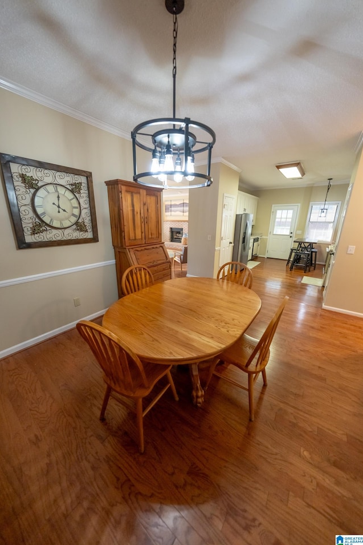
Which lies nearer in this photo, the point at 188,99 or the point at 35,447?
the point at 35,447

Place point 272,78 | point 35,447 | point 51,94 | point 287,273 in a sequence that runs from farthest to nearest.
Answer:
point 287,273, point 51,94, point 272,78, point 35,447

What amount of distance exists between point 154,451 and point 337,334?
2.63 metres

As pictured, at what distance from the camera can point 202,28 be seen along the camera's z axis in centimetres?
118

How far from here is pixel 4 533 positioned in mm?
917

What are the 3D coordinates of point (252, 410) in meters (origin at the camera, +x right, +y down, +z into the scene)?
(0.53, 1.03, 1.41)

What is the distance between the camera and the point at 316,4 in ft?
3.32

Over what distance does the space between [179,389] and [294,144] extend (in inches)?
145

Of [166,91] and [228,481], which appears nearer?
[228,481]

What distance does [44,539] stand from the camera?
2.95 ft

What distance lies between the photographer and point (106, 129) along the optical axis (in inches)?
97.8

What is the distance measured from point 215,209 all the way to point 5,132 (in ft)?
10.3

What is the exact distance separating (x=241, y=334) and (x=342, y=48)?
6.71 feet

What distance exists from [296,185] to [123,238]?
244 inches

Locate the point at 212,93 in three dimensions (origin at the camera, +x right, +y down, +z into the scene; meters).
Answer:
(0.29, -1.70, 1.79)

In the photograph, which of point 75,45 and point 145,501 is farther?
point 75,45

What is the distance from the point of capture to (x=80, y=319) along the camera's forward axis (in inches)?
104

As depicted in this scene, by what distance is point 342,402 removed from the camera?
1597mm

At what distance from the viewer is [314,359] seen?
2.07 m

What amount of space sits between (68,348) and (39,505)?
1354 millimetres

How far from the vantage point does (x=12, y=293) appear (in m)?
2.01

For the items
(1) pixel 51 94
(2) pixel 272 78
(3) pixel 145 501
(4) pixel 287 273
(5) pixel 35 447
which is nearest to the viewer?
(3) pixel 145 501

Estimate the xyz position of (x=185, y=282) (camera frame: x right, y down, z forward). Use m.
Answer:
(0.05, 0.11, 2.24)
